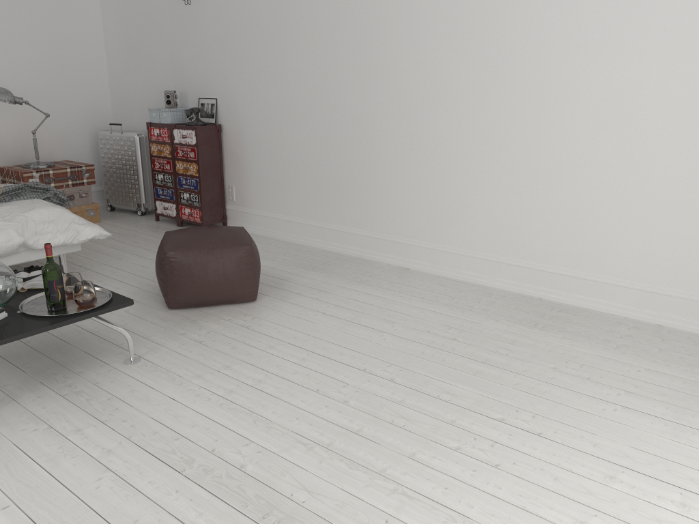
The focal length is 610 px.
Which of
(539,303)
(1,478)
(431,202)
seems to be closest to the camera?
(1,478)

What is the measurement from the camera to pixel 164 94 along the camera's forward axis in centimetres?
545

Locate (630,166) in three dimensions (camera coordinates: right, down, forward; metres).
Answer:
(1.53, -0.52, 3.30)

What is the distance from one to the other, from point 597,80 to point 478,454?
2.21 metres

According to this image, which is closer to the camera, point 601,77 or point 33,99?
point 601,77

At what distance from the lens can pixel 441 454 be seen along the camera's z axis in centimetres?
220

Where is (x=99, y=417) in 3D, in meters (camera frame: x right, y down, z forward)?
(-1.01, 0.63, 2.44)

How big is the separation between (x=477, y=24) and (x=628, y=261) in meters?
1.67

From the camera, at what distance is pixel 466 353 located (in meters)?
3.01

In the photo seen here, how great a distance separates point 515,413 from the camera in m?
2.47

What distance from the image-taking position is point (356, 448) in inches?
88.0

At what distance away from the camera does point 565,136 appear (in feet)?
11.4

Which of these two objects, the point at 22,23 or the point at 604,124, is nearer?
the point at 604,124

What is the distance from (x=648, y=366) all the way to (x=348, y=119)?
263 cm

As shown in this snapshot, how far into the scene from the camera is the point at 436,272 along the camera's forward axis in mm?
4237

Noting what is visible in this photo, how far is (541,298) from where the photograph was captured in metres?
3.77

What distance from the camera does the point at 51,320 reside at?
260cm

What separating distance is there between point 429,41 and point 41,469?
3.21 m

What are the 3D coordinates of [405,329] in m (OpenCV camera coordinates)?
(0.30, 0.37, 3.31)

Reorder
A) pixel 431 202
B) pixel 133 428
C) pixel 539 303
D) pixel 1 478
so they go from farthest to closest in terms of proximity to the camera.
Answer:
pixel 431 202
pixel 539 303
pixel 133 428
pixel 1 478

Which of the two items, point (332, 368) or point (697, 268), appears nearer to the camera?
point (332, 368)

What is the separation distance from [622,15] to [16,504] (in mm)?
3462

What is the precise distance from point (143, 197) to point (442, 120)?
3359 millimetres
